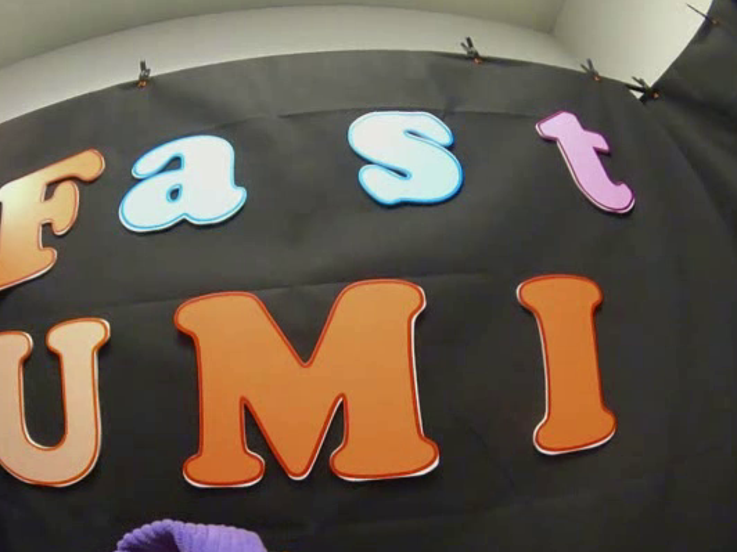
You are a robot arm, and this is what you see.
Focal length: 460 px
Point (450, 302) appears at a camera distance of 67.6 cm.
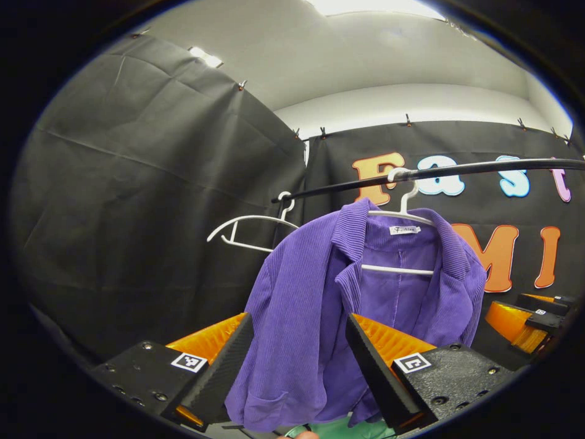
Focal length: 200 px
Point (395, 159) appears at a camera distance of 84.1 cm.
